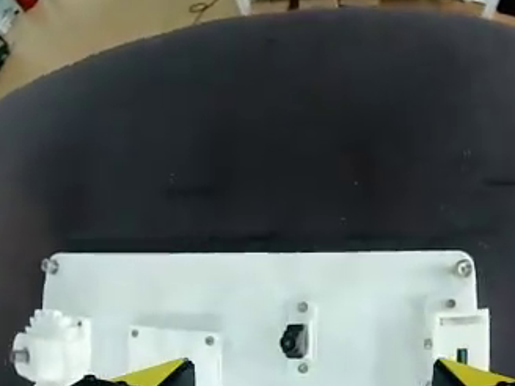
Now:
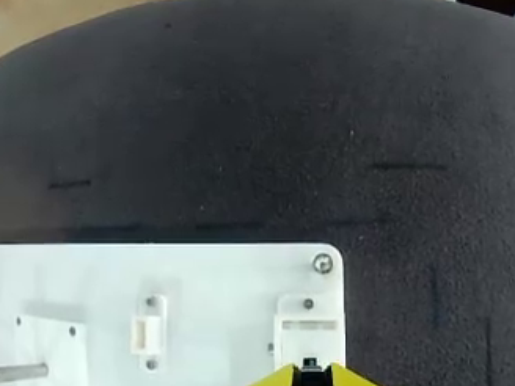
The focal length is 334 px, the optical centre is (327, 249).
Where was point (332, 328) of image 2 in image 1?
[476, 322]
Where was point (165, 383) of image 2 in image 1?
[312, 385]
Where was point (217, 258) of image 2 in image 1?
[364, 265]
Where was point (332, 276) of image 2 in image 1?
[468, 279]
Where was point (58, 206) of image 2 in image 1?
[174, 215]
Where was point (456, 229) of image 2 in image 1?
out of view
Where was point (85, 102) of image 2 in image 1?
[190, 113]
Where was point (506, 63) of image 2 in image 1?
out of view
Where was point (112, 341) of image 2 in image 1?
[252, 347]
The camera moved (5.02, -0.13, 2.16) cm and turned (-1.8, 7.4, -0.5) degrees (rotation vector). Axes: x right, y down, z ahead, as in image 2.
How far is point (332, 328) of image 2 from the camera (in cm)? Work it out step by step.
In image 1: (476, 322)
Lens distortion: too large to triangulate
Estimated depth ≈ 13.3 cm
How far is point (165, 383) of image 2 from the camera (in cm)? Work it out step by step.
In image 1: (312, 385)
Lens distortion: too large to triangulate
Estimated depth ≈ 14.1 cm
